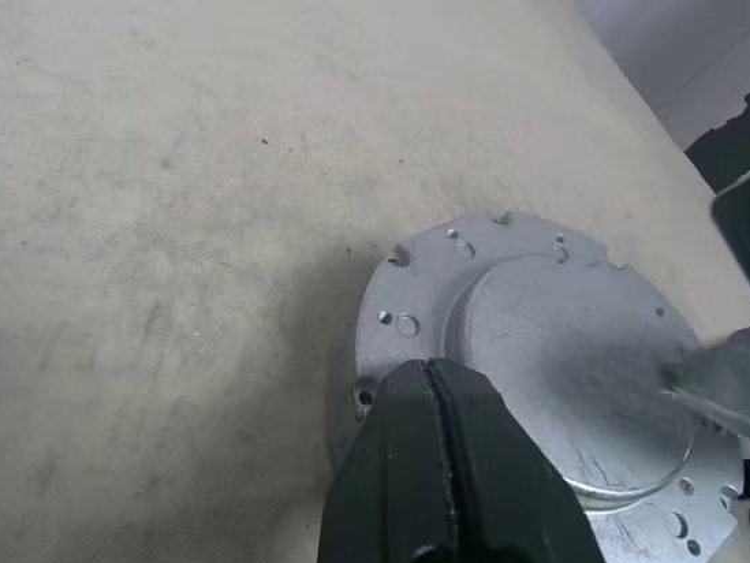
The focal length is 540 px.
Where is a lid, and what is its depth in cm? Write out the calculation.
Location: (544, 343)
Edges: (362, 300), (736, 493)
Apparent span = sqrt((736 - 362)**2 + (493 - 300)**2) = 421 px
Physical span ~ 9.3 cm
Distance = focal length * physical span / apparent span = 540 * 9.3 / 421 = 11.9 cm
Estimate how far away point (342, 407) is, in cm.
10.5
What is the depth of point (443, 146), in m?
0.21
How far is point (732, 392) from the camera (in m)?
0.10
